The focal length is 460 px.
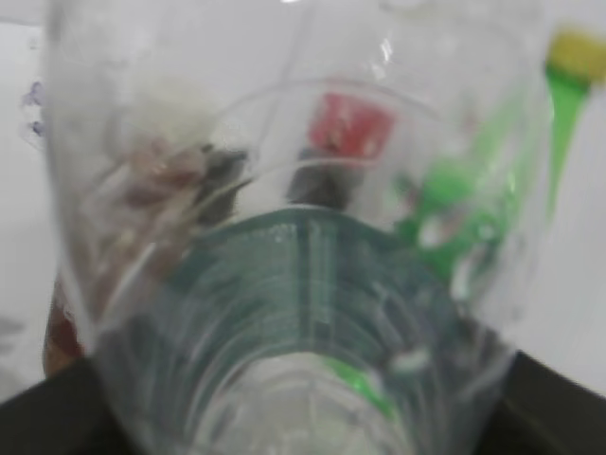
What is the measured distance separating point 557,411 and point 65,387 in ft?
0.233

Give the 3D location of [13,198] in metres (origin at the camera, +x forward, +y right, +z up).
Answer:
(0.293, -0.182, 0.007)

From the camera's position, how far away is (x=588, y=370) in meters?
0.340

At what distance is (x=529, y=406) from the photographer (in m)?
0.065

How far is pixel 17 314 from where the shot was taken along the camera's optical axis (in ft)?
0.766

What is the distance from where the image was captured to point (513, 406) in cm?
6.5

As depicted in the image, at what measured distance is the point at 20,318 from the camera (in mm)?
232

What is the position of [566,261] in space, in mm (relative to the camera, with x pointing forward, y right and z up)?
(337, 188, -37)

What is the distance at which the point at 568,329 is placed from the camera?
342mm

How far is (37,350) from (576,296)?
0.340m

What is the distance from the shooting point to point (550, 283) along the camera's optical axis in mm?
343

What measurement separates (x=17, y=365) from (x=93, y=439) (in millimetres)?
190

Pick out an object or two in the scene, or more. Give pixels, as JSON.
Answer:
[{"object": "cestbon", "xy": [304, 284]}]

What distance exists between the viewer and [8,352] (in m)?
0.215
